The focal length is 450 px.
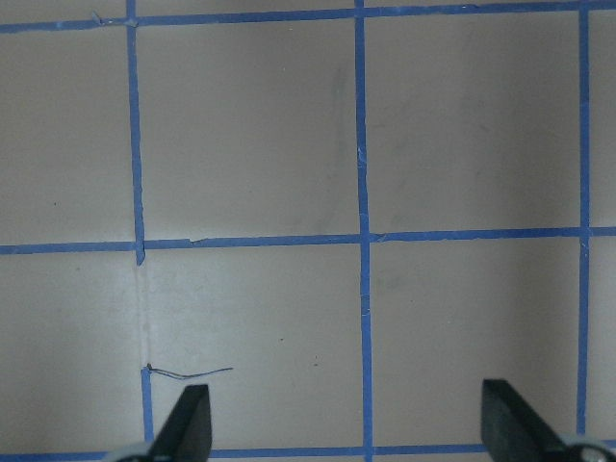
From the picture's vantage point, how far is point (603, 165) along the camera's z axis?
482 millimetres

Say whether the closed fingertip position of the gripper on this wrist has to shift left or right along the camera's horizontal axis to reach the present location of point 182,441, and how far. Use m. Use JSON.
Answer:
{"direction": "left", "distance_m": 0.044}

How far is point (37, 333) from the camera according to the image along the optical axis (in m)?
0.50

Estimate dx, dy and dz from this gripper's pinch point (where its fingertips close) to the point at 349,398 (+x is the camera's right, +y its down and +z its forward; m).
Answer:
(0.033, 0.130, 0.341)

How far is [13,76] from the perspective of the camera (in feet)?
1.58

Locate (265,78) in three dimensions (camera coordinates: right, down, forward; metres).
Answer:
(-0.048, -0.164, 0.480)

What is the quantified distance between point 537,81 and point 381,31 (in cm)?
17.5

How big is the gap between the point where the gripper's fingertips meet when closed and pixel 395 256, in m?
0.34

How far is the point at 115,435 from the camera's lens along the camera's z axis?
507 mm

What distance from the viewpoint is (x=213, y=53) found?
479 millimetres

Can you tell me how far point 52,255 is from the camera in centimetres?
49.5

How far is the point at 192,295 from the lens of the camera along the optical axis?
49.6cm

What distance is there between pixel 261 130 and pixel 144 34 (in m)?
0.16

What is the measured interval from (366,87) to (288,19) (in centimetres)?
10.9

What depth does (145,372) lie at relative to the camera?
0.50 m

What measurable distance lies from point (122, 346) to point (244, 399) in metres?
0.15

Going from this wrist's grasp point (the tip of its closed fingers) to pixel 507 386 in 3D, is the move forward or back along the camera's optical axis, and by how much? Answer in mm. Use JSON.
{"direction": "back", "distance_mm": 23}

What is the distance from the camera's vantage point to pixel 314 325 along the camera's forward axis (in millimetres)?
496

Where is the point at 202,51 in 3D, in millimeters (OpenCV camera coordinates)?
(-115, -192, 479)

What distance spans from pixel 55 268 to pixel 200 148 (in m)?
0.21

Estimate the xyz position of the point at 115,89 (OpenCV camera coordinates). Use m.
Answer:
(-0.210, -0.153, 0.483)

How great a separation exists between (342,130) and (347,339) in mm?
229
